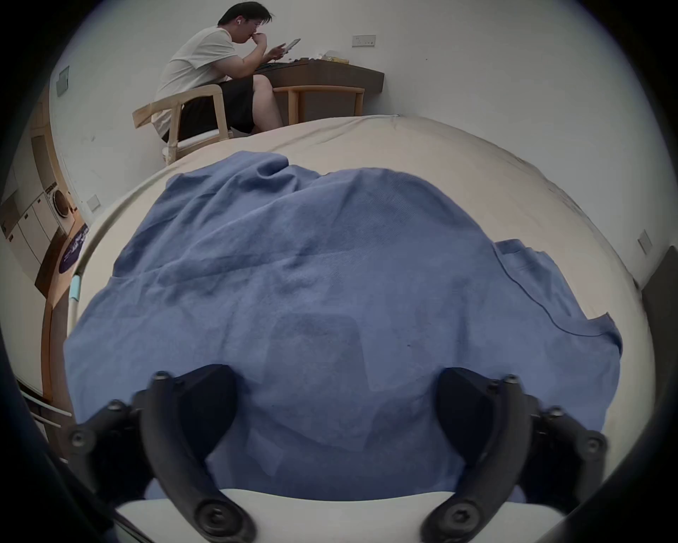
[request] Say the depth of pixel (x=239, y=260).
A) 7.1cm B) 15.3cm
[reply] B) 15.3cm
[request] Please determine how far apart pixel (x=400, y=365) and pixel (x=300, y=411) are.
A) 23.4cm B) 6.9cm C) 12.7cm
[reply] B) 6.9cm
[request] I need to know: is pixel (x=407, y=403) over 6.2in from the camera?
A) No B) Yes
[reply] A) No
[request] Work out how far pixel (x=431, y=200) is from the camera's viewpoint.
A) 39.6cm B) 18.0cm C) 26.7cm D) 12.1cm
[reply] B) 18.0cm
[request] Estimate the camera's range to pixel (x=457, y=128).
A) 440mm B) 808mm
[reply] B) 808mm
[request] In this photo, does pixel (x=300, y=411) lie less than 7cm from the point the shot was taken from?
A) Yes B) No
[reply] B) No
